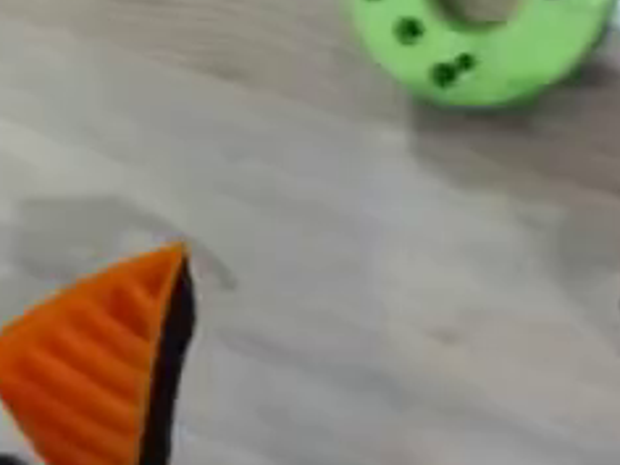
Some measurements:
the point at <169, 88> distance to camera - 386 millimeters
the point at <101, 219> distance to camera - 418 millimeters
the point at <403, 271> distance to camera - 374 millimeters
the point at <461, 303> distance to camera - 369 millimeters
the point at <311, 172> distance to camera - 374 millimeters
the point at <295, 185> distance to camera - 379 millimeters
